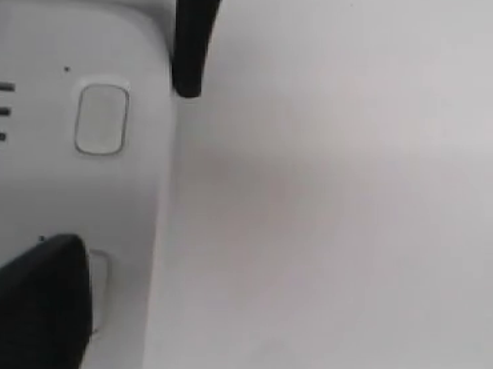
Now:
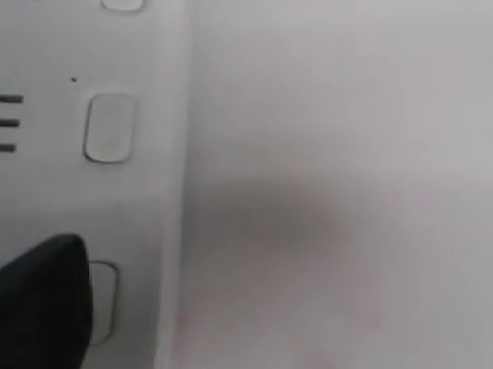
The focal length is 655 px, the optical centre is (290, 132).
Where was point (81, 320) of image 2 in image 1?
on the gripper
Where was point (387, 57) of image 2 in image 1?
[374, 185]
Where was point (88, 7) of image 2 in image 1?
[61, 151]
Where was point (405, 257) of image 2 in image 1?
out of view
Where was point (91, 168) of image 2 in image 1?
hidden
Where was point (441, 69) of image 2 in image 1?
[430, 200]
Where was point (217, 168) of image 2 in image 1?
[193, 308]
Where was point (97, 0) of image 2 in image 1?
[71, 143]
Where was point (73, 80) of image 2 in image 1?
hidden
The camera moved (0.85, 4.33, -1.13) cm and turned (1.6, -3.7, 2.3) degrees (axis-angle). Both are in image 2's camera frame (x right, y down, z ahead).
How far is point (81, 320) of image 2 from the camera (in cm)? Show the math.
Same point in image 1: it moves with the camera, so can't triangulate
Depth by eye ≈ 11.7 cm
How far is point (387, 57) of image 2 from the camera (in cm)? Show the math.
Same point in image 1: (374, 185)
Lens distortion: small
Without the rotation = (374, 185) rotated by (-1.6, 3.7, -2.3) degrees = (420, 200)
Shift in y = 200 - 57 = 143 px
Pixels from centre = 200 - 132 = 68 px
Depth = (focal length × move down - pixels from centre × move ahead) / shift = (655 × 4.33 - 68 × (-1.13)) / 143 = (2836.15 - (-76.84)) / 143 = 2912.99 / 143 = 20.4 cm
